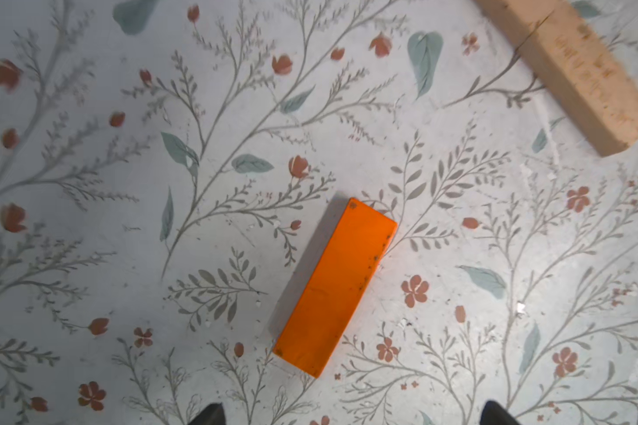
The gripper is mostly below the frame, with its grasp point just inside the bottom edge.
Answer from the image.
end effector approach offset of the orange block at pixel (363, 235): 7.8 centimeters.
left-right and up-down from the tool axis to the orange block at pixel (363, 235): Right: 0.7 centimeters, then up: 2.5 centimeters.
